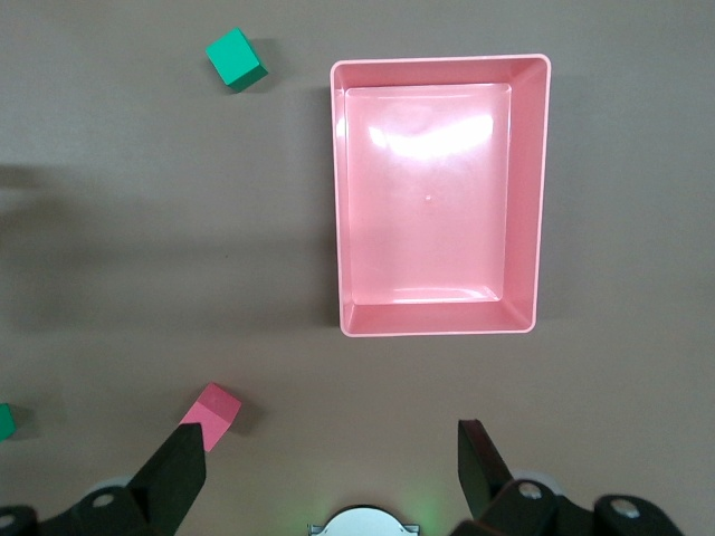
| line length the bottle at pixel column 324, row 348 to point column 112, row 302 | Not in frame. |
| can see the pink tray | True. |
